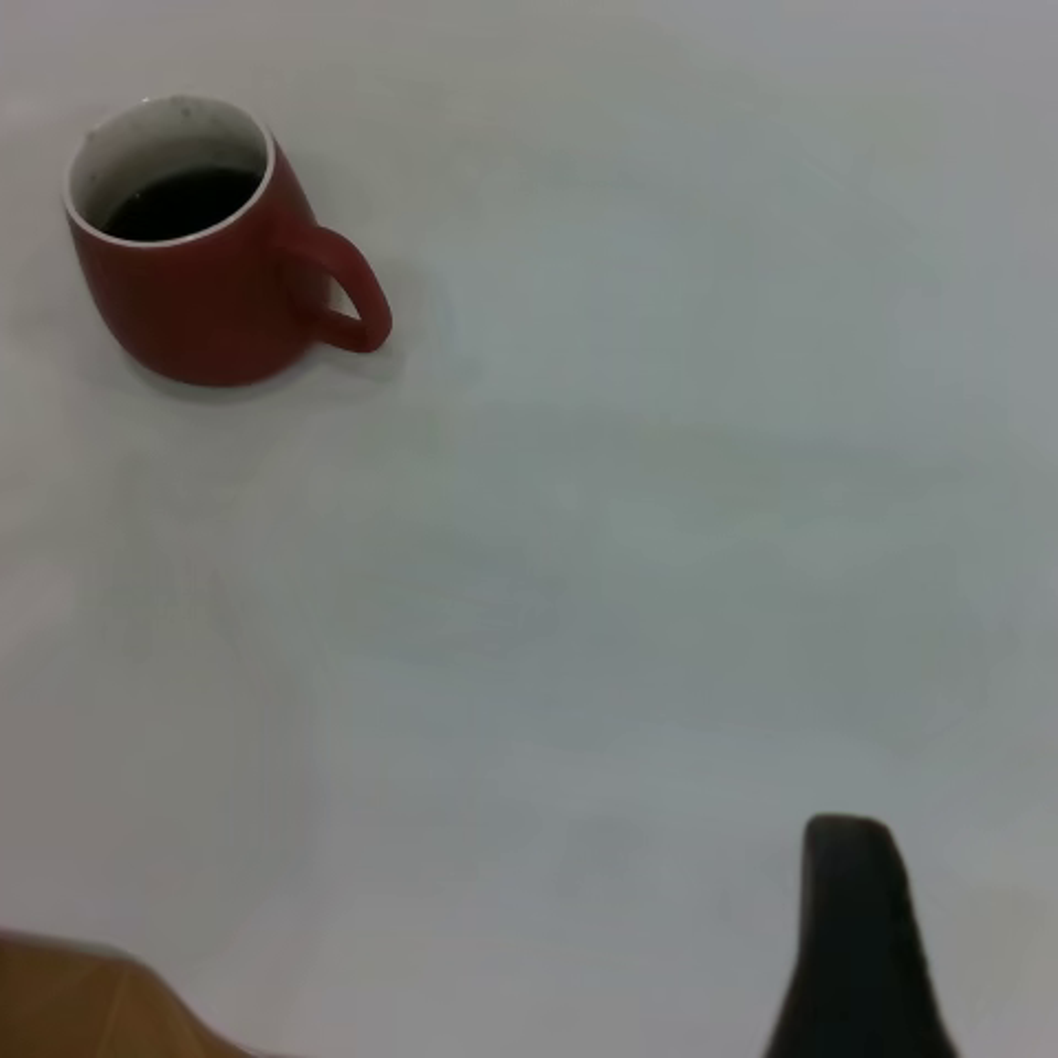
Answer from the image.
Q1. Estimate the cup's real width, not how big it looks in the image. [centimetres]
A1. 9.6 cm

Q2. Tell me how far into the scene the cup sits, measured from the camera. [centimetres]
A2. 50.4 cm

